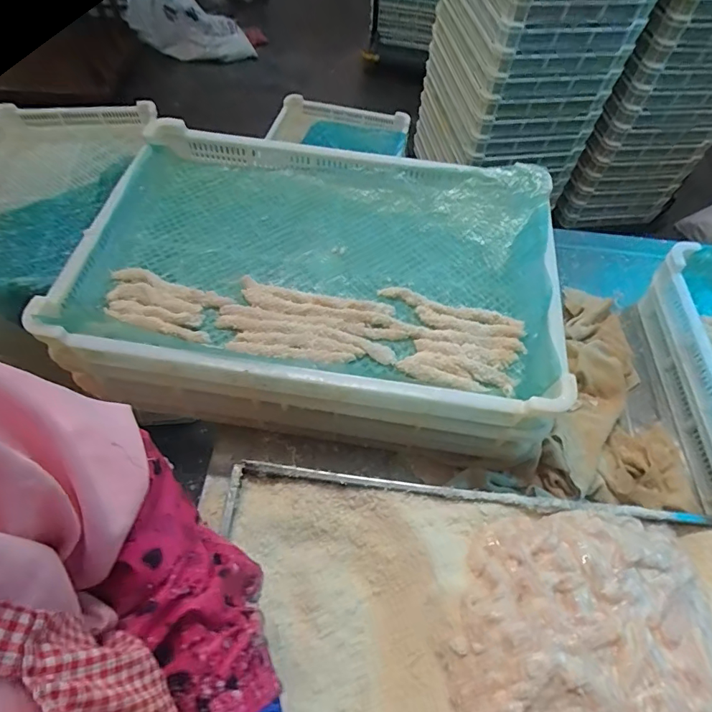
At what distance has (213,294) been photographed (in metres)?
0.583

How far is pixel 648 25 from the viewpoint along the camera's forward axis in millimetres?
1256

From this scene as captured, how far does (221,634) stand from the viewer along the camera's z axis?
0.304m

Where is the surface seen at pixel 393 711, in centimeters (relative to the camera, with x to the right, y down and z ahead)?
(3.6, 34.4, 44.5)

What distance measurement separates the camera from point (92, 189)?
1131 mm

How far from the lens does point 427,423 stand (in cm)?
52.7

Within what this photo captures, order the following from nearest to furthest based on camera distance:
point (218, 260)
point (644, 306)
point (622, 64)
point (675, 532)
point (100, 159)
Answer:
point (675, 532)
point (218, 260)
point (644, 306)
point (100, 159)
point (622, 64)

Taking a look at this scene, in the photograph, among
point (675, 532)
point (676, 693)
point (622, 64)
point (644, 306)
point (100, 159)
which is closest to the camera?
point (676, 693)

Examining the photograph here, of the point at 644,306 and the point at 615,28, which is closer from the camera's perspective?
the point at 644,306

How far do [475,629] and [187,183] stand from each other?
0.694 metres

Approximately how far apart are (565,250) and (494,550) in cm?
60.1

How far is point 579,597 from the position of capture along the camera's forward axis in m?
0.446

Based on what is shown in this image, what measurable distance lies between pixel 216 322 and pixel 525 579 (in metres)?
0.441

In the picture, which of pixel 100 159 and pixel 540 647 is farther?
pixel 100 159

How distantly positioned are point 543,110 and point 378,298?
1.171 metres

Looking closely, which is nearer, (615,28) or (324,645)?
(324,645)

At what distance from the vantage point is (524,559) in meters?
0.474

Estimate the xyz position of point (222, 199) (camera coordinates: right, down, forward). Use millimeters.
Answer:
(-202, -238, 698)

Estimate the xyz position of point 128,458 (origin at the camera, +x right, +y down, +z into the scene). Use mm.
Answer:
(-151, 69, 307)

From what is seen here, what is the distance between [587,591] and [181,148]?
794 mm

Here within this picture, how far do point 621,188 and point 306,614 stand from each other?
1.884 meters

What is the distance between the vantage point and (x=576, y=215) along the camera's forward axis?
71.88 inches

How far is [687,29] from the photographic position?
4.161 feet
